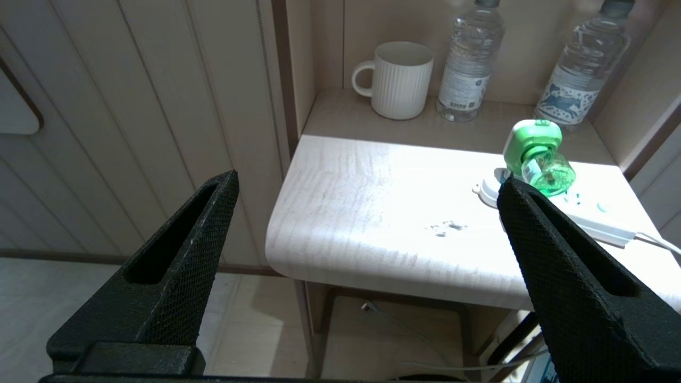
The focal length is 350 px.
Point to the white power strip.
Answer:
[591, 225]

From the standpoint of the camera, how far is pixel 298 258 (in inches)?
14.05

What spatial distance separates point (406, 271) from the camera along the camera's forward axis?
346mm

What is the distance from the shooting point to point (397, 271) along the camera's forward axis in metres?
0.347
